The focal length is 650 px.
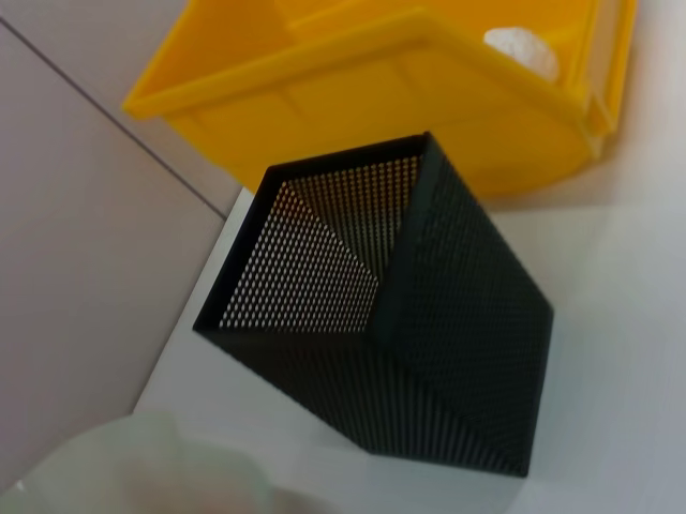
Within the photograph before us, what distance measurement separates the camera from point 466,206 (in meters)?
0.212

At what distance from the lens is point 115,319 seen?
15.02 inches

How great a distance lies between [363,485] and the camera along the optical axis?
0.271 m

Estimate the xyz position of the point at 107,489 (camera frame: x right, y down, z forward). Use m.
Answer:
(-0.102, 0.103, 0.295)

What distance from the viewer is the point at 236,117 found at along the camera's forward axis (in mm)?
314

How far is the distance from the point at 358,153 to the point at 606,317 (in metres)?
0.118

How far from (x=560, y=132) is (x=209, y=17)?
20.8 centimetres

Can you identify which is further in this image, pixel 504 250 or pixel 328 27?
pixel 328 27

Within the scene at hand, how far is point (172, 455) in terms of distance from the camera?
0.266 meters

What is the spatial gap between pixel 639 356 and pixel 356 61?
0.153m

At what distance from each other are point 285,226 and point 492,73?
94mm

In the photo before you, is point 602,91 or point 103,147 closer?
point 602,91

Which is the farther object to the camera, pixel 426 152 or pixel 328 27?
pixel 328 27

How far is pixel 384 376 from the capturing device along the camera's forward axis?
187 mm

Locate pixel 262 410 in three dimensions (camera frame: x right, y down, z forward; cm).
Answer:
(-3.7, 7.6, 32.8)

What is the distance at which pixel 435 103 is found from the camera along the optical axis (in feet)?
0.873

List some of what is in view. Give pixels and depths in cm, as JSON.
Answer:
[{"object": "pen holder", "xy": [374, 322], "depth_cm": 16.9}, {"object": "trash can", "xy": [430, 97], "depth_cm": 26.4}]

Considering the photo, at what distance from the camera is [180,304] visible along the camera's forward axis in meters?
0.417
